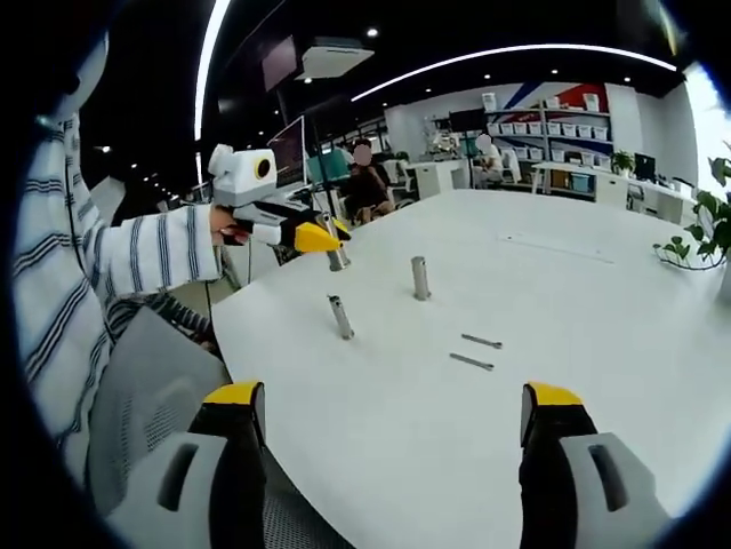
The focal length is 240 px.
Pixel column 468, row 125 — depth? About 3092 millimetres.
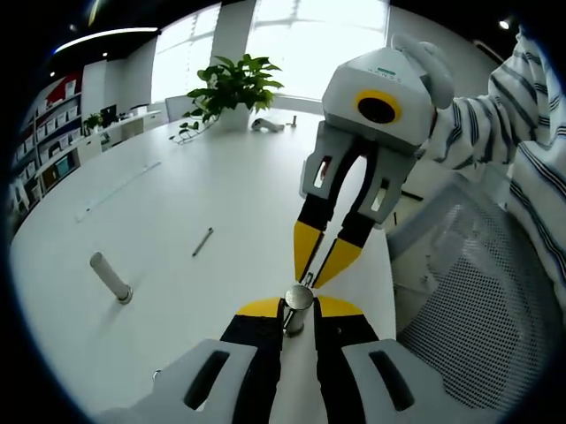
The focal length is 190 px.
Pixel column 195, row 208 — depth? About 277 millimetres.
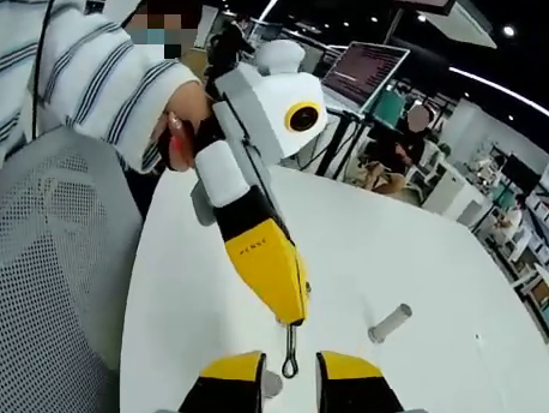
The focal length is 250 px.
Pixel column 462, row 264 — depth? About 570 millimetres.
